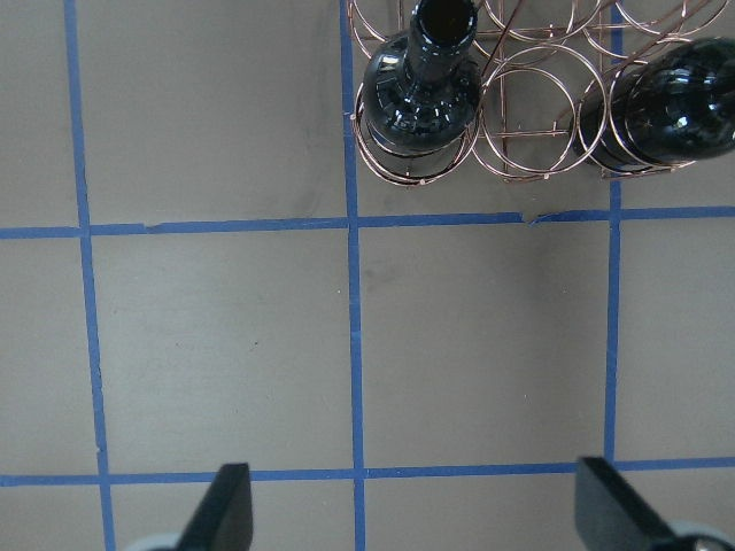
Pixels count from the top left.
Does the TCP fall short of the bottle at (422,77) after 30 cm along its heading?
no
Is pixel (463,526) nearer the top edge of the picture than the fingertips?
no
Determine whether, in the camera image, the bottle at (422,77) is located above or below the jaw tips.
above
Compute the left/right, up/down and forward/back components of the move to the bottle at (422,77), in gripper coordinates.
right: 0.014 m, up: 0.148 m, forward: 0.122 m
